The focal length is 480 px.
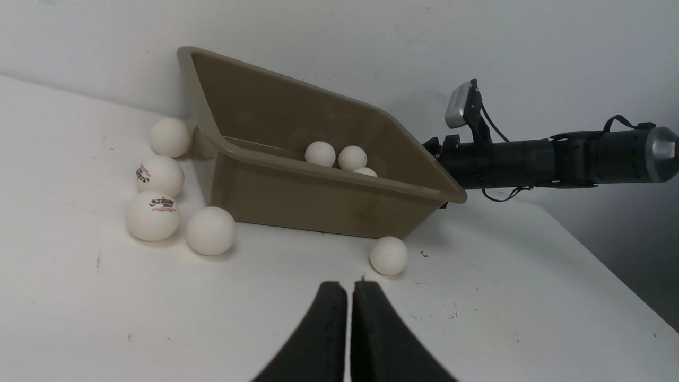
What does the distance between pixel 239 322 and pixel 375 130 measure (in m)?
0.39

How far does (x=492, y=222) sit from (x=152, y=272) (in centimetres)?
59.2

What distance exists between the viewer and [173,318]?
0.34m

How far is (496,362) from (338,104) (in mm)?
366

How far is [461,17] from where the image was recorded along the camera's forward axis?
64.2cm

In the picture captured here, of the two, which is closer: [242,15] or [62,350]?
[62,350]

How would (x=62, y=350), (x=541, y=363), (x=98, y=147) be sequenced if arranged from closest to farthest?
(x=62, y=350) → (x=98, y=147) → (x=541, y=363)

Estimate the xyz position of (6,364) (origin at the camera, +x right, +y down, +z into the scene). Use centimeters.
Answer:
(-18.3, 9.2, 26.2)

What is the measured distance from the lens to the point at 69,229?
36.2 cm

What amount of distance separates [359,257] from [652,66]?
664mm

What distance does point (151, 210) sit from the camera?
368 millimetres

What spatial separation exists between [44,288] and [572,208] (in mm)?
984

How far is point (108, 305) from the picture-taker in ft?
1.06

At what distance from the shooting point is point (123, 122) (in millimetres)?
522

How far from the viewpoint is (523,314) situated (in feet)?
1.94

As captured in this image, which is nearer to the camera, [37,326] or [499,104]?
[37,326]

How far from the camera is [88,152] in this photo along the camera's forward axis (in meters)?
0.45

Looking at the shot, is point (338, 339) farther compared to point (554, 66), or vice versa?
point (554, 66)

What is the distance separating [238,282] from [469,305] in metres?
0.28

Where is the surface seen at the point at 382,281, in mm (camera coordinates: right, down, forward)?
(43, 90, 505)

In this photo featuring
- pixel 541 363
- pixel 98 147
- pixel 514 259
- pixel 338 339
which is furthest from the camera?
pixel 514 259

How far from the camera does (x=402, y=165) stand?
2.098 ft

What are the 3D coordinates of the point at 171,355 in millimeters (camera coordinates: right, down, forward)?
(-112, 104, 316)
